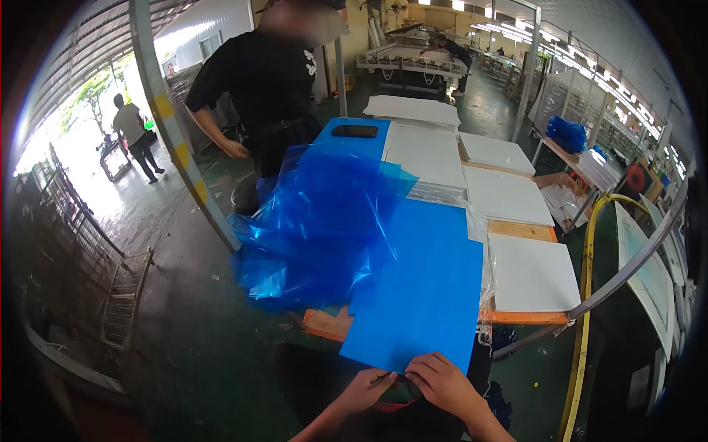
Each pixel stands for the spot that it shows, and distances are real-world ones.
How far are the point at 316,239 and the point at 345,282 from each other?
0.107 meters

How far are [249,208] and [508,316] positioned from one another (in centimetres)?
96.6

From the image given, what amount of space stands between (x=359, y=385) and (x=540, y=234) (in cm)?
73.2

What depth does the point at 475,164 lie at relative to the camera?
0.835 meters

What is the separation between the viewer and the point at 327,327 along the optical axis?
1.019 metres

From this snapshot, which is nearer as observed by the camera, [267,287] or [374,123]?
[267,287]

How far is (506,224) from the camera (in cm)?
61.1

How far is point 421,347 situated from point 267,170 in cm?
69.1

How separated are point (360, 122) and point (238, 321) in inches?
49.54

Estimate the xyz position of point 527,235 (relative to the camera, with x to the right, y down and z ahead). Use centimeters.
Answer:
(56.6, 2.7, 59.5)

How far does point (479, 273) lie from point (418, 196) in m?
0.267

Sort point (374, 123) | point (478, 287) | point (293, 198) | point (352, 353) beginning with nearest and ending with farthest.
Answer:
point (352, 353)
point (478, 287)
point (293, 198)
point (374, 123)

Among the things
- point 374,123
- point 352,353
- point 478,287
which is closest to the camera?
point 352,353

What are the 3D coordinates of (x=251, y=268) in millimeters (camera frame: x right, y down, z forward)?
(-244, 95, 476)

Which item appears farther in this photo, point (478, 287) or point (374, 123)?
point (374, 123)

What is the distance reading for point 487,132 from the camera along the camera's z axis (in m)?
2.461

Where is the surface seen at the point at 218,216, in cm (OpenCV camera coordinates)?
(-29.4, -2.5, 41.6)

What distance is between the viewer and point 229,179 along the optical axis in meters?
2.024

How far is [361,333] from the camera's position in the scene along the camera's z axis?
1.300 feet

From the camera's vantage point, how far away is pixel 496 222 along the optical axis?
24.16 inches

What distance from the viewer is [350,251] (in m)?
0.453

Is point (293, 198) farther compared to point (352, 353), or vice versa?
point (293, 198)

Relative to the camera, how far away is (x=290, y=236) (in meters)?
0.477
